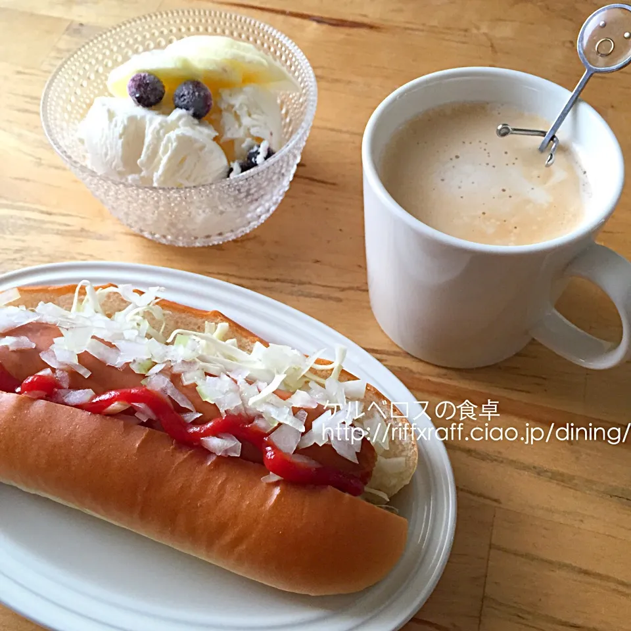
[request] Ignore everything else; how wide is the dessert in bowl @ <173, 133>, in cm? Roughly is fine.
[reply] From the image, the width of the dessert in bowl @ <173, 133> is estimated at 10 cm.
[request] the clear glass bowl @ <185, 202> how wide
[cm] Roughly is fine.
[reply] The true width of the clear glass bowl @ <185, 202> is 10 cm.
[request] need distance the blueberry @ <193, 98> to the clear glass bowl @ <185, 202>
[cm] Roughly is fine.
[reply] Between the blueberry @ <193, 98> and the clear glass bowl @ <185, 202>, the distance is 4 cm.
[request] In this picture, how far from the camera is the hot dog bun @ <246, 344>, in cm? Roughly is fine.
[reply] In camera coordinates, the hot dog bun @ <246, 344> has a depth of 35 cm.
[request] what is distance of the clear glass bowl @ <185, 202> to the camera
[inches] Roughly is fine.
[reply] The z-distance from the camera to the clear glass bowl @ <185, 202> is 14 in.
